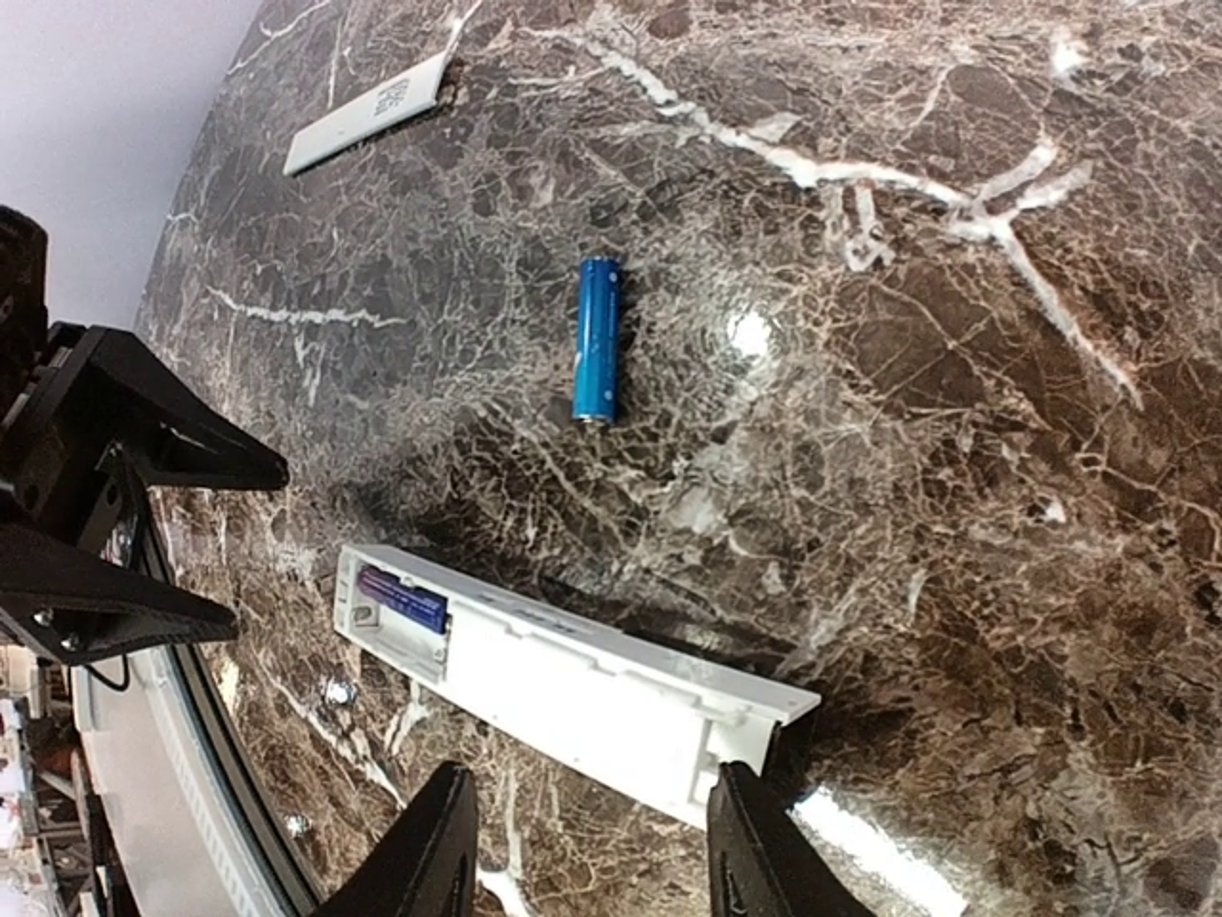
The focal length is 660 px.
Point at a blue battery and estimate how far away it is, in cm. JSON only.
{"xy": [596, 373], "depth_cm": 15.9}
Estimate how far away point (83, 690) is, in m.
0.605
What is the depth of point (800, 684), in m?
0.127
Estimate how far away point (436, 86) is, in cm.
23.2
